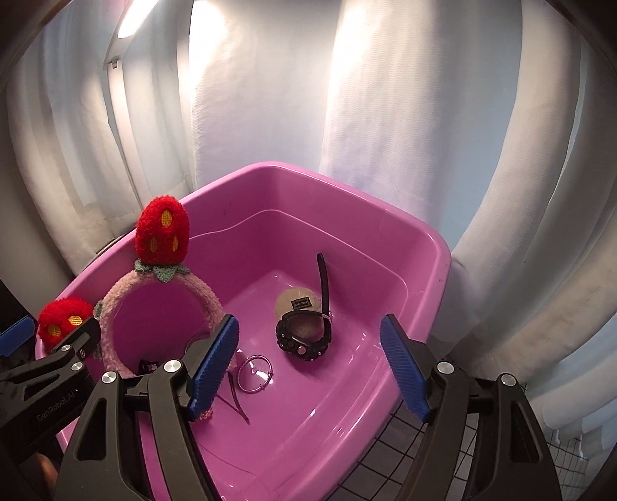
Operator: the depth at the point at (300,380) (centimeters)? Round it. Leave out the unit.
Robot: 27
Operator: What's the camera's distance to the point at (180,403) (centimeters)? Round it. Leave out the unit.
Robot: 6
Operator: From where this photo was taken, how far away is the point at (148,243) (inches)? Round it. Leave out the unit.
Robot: 7
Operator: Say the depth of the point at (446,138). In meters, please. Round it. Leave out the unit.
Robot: 0.15
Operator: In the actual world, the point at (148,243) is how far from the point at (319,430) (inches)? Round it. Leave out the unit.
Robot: 10
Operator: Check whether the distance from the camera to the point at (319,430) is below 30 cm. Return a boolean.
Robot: true
